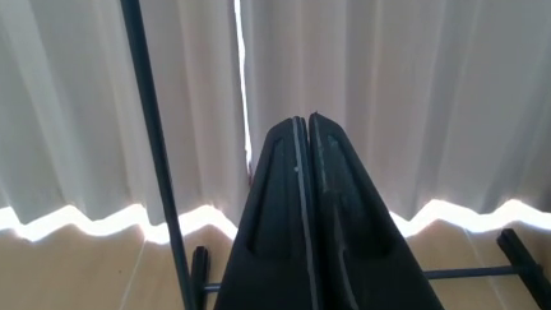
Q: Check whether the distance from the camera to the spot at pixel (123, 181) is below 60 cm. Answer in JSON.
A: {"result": false}
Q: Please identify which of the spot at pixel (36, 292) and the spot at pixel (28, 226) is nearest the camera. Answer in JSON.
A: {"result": "spot at pixel (36, 292)"}
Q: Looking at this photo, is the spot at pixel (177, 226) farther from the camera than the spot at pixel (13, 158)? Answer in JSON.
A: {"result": false}
